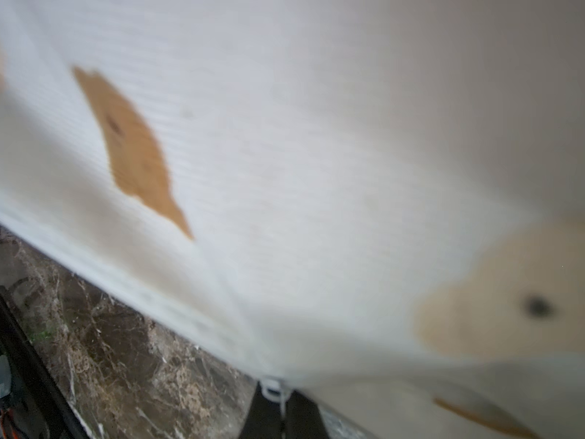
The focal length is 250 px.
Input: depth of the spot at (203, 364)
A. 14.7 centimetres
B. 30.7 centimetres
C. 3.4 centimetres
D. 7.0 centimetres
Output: A
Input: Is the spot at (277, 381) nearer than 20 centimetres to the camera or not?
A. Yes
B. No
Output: A
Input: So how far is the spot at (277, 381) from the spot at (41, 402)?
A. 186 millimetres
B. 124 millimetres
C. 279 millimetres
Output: C
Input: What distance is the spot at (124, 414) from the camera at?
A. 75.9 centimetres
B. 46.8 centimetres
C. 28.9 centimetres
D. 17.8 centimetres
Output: D
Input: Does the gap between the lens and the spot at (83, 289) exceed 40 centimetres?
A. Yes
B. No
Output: B
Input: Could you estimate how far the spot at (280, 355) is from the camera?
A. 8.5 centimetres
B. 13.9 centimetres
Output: A
